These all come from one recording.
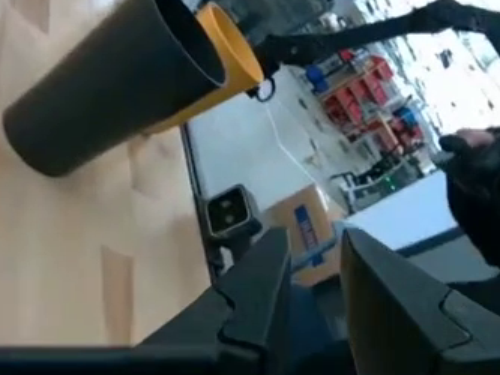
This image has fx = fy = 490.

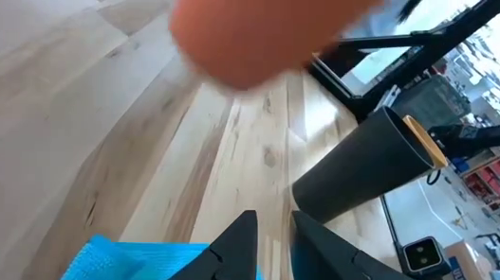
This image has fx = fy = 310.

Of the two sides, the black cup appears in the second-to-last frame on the left.
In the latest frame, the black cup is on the right.
